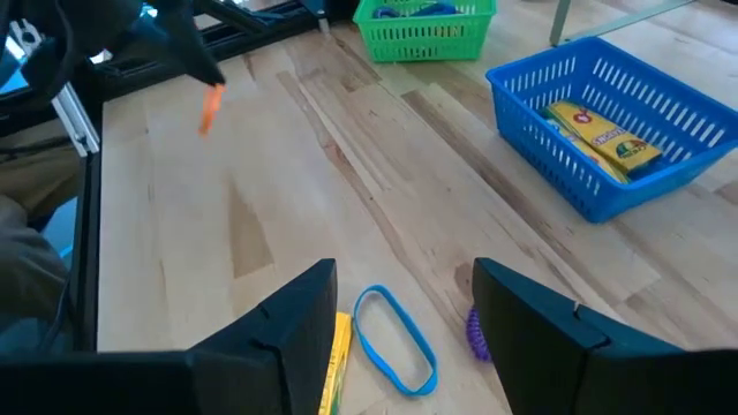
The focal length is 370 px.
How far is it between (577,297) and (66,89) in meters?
0.532

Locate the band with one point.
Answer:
[210,110]

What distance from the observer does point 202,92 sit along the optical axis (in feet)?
1.517

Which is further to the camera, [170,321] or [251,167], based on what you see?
[251,167]

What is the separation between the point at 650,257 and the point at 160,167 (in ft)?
1.414

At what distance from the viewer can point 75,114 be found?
406 mm

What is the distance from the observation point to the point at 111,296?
28.5 cm

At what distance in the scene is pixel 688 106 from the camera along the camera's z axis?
0.271 metres

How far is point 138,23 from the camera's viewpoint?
0.869ft

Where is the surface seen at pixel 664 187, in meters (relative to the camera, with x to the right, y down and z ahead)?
(0.201, -0.013, 0.258)

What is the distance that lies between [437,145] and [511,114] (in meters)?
0.071

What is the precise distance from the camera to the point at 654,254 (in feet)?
0.826

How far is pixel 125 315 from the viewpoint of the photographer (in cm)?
27.3

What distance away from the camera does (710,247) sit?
250 mm

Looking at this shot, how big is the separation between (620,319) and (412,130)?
23.0 centimetres

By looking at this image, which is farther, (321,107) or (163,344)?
(321,107)

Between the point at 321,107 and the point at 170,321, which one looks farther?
the point at 321,107

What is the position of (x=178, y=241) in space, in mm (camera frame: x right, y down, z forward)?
(-167, 29, 312)
